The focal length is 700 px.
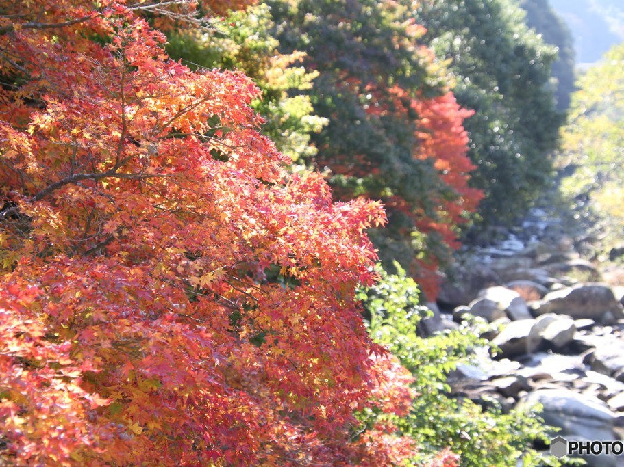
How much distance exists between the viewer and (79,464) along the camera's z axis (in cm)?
303

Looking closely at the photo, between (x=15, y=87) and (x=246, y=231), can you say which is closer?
(x=246, y=231)

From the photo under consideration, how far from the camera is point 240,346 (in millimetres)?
4795

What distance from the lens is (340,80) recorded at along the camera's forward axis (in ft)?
56.5

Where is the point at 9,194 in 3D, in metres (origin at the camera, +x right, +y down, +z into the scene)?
(-2.71, -0.35, 6.29)

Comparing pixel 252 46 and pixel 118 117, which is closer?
pixel 118 117

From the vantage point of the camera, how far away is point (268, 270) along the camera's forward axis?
883cm

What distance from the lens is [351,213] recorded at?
502cm

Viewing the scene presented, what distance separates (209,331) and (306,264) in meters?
0.85

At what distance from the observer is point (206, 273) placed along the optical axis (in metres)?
4.77

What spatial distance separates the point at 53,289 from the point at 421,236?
1595 cm

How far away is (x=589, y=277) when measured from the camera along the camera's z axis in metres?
27.4

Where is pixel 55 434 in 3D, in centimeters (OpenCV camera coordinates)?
(-95, 75, 261)

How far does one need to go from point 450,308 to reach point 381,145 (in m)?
9.42

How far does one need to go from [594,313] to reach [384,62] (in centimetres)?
1050

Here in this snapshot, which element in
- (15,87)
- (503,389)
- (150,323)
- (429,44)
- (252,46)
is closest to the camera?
(150,323)

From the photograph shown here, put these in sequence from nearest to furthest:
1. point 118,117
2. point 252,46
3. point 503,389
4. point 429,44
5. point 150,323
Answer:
point 150,323 < point 118,117 < point 252,46 < point 503,389 < point 429,44

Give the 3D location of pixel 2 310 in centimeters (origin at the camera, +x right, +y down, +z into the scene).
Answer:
(-135, 33, 305)

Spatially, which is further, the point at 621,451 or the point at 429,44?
the point at 429,44

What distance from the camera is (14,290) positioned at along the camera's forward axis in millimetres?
3352

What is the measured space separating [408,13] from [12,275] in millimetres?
22237

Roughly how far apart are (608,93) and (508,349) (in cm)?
2528

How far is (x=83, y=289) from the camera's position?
3.61 metres
